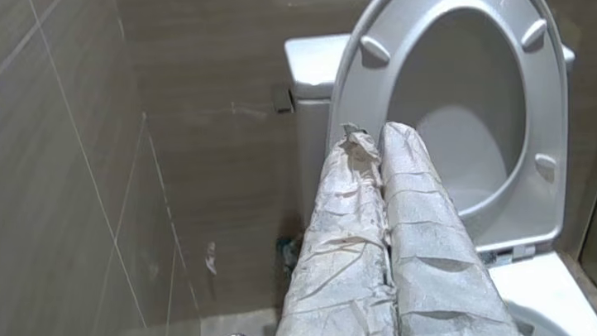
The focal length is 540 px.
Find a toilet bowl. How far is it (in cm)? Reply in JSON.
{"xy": [450, 62], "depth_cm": 72.8}
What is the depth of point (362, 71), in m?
0.699
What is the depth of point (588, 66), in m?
1.089
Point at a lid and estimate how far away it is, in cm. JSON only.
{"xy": [457, 29], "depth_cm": 69.4}
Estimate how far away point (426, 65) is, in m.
0.720
